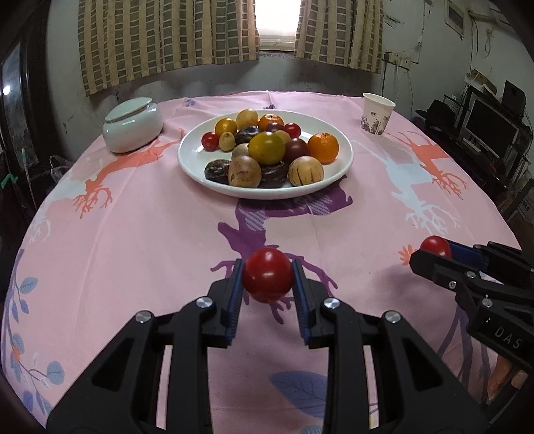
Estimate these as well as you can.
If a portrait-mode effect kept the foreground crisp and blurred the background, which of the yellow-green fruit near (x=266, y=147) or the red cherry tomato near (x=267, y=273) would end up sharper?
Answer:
the red cherry tomato
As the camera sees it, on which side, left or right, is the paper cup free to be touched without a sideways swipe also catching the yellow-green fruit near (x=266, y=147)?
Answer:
right
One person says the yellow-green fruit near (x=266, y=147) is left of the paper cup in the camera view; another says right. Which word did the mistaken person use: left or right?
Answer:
right
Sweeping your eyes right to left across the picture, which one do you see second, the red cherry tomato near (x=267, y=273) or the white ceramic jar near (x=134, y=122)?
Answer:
the white ceramic jar
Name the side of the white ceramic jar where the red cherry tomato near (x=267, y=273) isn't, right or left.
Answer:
left
